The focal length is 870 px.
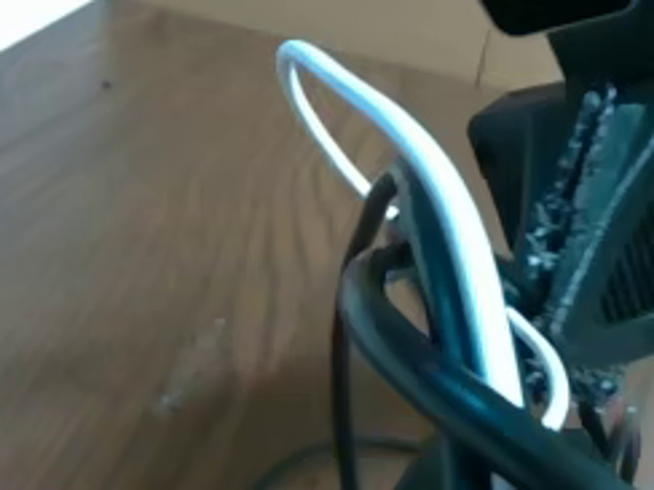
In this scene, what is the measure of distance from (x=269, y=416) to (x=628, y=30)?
0.334 meters

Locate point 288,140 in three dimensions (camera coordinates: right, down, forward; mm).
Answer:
(-30, -90, 763)

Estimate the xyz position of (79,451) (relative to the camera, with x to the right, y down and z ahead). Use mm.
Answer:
(-116, 99, 468)

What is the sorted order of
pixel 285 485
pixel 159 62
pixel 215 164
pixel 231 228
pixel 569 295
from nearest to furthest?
pixel 569 295 < pixel 285 485 < pixel 231 228 < pixel 215 164 < pixel 159 62

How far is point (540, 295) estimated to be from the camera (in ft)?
0.571

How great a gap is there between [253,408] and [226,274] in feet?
0.405

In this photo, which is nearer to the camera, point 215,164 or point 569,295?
point 569,295

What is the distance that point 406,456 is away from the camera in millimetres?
479

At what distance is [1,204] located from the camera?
0.639 metres

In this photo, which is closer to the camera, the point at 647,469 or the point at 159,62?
the point at 647,469

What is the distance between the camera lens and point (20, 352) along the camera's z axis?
1.714ft

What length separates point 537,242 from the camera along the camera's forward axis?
184 millimetres

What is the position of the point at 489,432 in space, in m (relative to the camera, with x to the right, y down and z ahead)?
(0.014, 0.016, 0.075)

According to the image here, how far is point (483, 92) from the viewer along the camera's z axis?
0.892m

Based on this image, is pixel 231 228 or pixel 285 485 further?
pixel 231 228

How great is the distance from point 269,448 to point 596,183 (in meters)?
0.327

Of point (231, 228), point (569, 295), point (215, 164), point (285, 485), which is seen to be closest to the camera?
point (569, 295)

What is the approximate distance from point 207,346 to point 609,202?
384 mm

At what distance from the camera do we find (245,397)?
507 millimetres

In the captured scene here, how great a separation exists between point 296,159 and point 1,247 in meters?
0.235

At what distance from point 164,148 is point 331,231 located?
6.44 inches

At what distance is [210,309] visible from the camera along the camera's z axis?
56.6cm

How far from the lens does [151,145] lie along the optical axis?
2.387 feet
